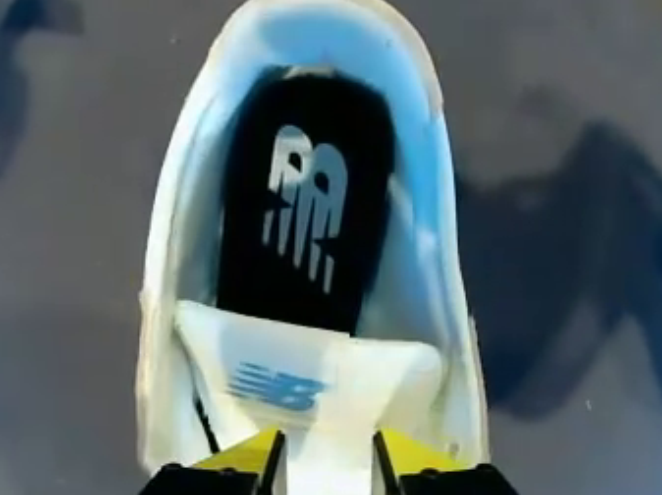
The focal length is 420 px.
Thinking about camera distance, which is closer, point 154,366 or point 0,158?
point 154,366

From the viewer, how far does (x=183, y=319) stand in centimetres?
10.9

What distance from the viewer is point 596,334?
213 millimetres

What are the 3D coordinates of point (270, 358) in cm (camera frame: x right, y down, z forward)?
(-1.6, 2.9, 10.7)

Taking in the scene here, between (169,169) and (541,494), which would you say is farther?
(541,494)

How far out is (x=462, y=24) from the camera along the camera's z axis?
186mm

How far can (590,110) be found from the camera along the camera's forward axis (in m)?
0.20

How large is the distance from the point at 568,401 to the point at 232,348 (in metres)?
0.22

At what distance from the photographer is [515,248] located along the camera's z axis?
20.2 centimetres

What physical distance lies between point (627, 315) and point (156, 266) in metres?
0.26

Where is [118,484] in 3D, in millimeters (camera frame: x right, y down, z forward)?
(-134, 145, 203)

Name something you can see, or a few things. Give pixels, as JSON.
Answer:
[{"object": "white tongue", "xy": [315, 385]}, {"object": "black insole", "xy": [307, 197]}]

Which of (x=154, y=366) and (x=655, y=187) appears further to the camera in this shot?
(x=655, y=187)

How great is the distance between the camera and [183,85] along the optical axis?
0.18 metres

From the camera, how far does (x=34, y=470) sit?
0.650 feet

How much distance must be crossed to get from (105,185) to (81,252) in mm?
37

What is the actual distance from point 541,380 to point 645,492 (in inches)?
8.33

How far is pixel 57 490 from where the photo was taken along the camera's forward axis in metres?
0.20
